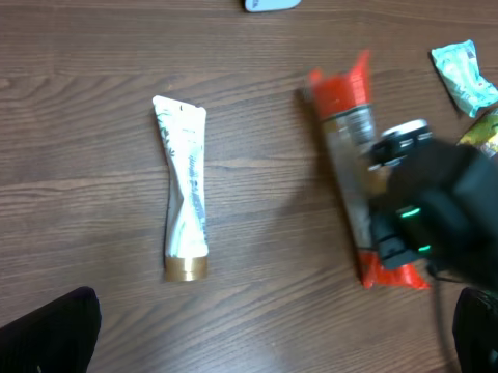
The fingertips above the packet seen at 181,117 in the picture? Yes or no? no
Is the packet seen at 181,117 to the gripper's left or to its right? left
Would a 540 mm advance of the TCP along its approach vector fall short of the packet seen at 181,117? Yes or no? no
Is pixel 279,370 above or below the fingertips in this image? below
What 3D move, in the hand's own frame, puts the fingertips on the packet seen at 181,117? 107 mm left / 29 mm down / 324 mm forward
